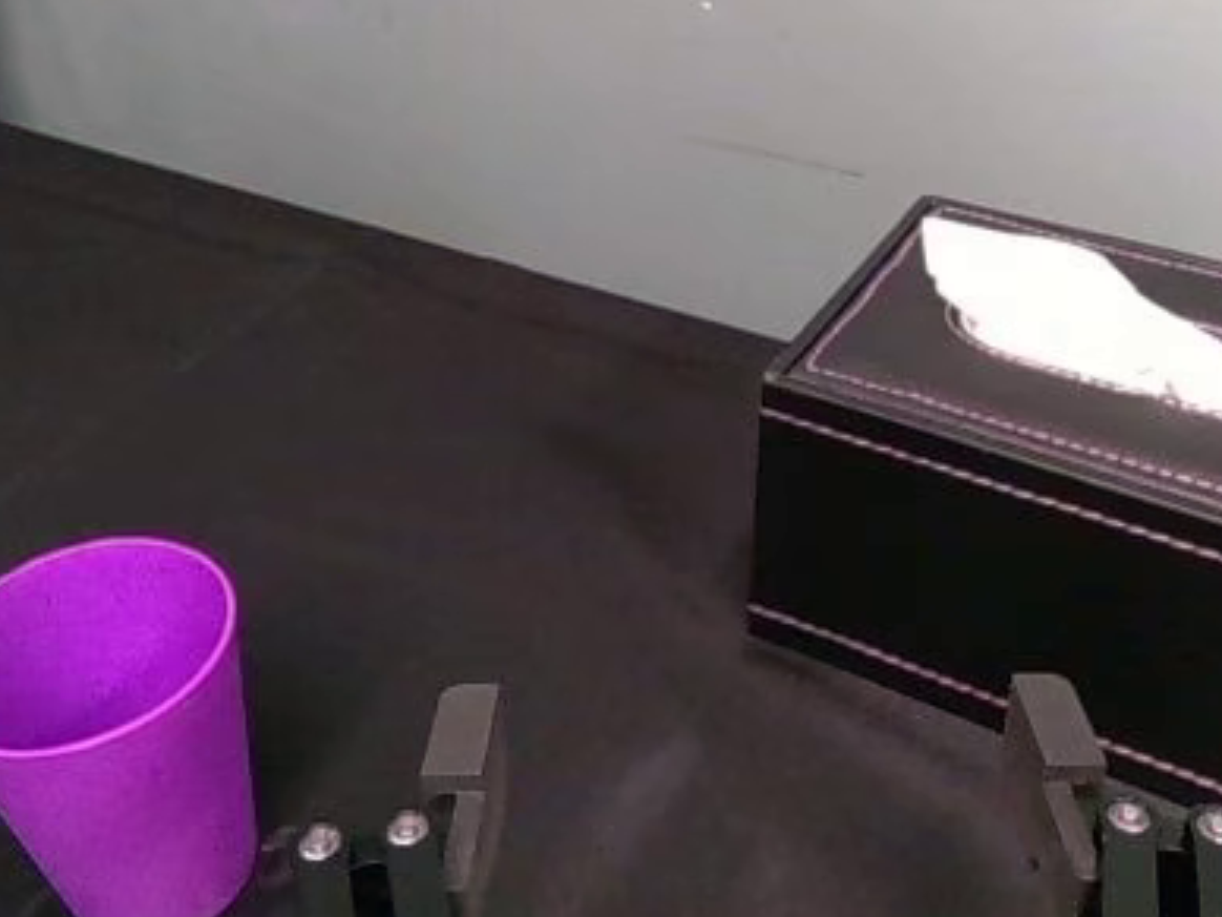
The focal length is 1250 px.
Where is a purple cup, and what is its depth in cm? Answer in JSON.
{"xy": [80, 685], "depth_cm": 30.4}
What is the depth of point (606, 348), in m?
0.51
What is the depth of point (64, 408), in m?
0.48
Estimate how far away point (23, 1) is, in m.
1.09
